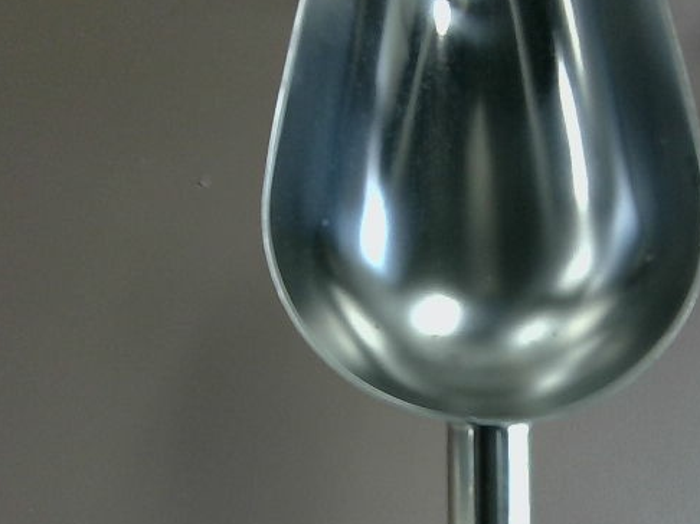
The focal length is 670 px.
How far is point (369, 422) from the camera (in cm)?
38.2
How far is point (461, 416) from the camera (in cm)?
12.3
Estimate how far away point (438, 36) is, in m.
0.129
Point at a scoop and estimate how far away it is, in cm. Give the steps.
Location: (486, 202)
Edge pixels: (306, 338), (670, 338)
Size in the image = 670 - 306 = 364 px
Actual size ≈ 7.3 cm
Distance from the camera = focal length · actual size / size in the image = 670 · 7.3 / 364 = 13.4 cm
